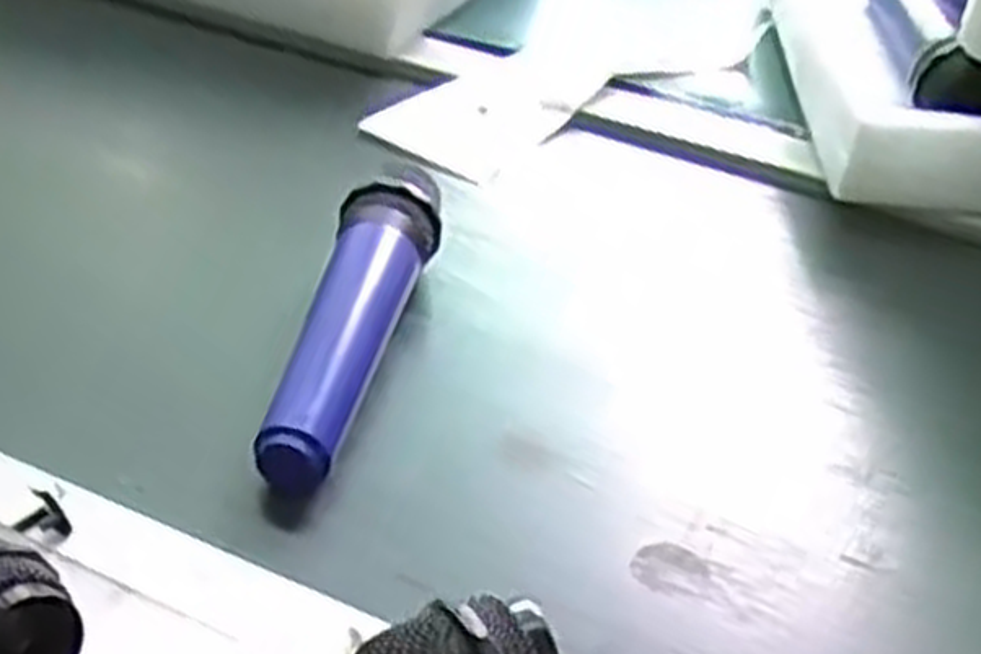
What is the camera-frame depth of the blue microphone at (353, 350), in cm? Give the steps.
Opposite edges: (413, 166), (289, 499)
Actual size across the line of sight: about 15.6 cm
Apparent size = sqrt((413 - 289)^2 + (499 - 166)^2) = 355 px
Focal length: about 1300 px
Distance = focal length * actual size / apparent size = 1300 * 15.6 / 355 = 57.1 cm
